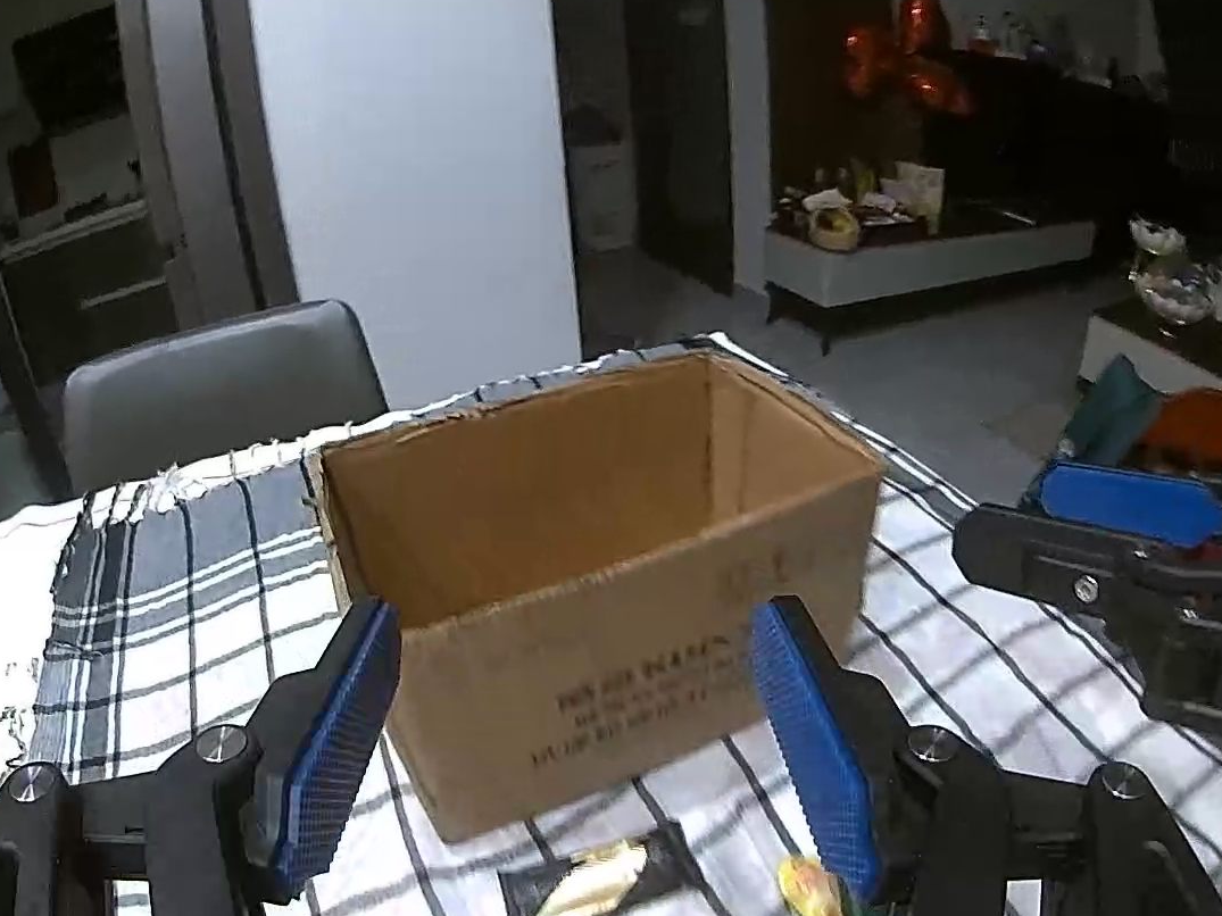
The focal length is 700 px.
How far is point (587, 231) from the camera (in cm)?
357.7
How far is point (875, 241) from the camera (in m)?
2.30
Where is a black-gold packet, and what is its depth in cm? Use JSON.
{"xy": [581, 890], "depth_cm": 26.0}
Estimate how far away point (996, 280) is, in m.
2.88
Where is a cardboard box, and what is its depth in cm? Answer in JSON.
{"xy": [574, 551], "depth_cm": 42.3}
